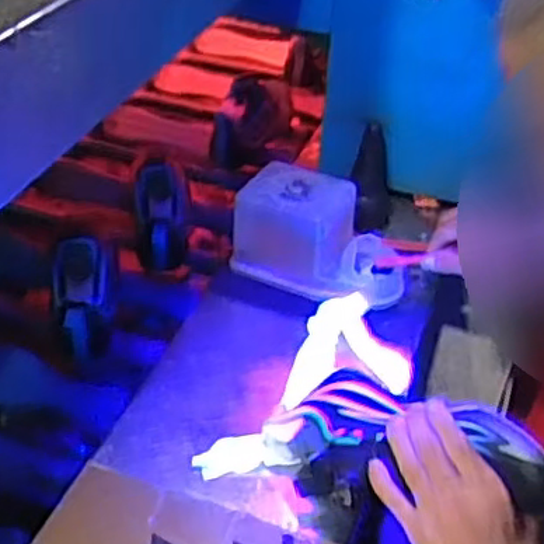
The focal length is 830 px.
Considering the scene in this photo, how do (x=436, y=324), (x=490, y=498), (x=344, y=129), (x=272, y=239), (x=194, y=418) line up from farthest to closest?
(x=436, y=324), (x=344, y=129), (x=272, y=239), (x=194, y=418), (x=490, y=498)

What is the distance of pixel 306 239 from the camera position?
0.94 metres

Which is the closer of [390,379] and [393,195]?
[390,379]

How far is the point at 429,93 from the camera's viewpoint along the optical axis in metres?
1.05

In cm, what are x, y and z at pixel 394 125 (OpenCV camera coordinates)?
(15.8, -19.0, 109.5)

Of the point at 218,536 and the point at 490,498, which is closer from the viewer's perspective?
the point at 490,498

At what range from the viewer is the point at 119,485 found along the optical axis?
2.390 feet

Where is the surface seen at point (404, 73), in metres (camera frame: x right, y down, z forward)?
(0.163, -0.245, 1.045)

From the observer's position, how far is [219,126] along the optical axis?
125.3cm

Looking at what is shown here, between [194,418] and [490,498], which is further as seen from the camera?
[194,418]

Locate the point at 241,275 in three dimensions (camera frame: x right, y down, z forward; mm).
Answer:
(-37, 4, 995)

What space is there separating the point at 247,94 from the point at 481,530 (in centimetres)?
86.1

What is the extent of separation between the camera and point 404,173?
1.14 metres

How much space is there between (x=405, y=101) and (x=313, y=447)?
0.52m

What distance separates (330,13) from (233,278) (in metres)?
0.35

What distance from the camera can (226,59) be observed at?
1735 millimetres

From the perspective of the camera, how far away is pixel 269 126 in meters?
1.42

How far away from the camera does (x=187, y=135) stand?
143.1 centimetres

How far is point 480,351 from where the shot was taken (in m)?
1.26

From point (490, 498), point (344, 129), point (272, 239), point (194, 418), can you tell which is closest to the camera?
point (490, 498)

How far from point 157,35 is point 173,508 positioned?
39.5 centimetres

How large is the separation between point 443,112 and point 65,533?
0.69m

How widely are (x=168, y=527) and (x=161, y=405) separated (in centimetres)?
15.1
